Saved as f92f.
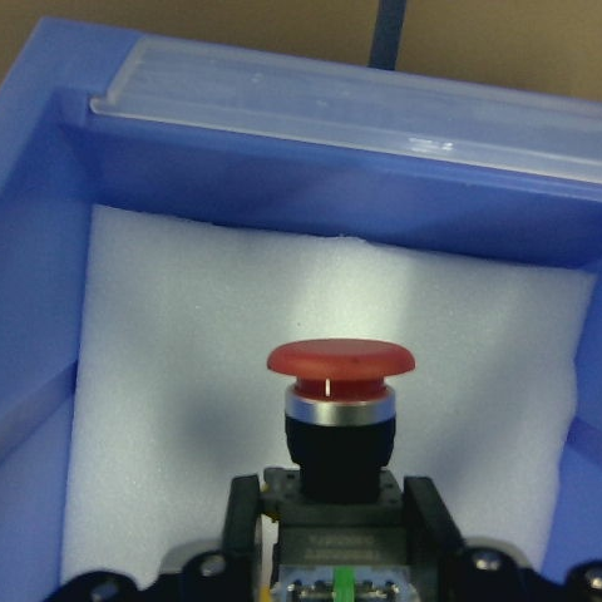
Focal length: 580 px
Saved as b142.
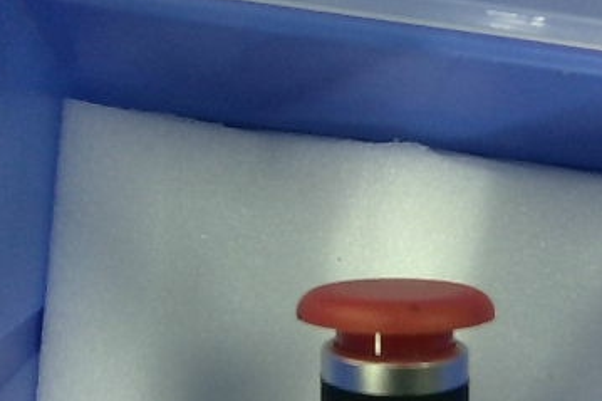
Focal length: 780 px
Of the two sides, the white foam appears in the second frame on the left.
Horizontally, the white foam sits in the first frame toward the left.
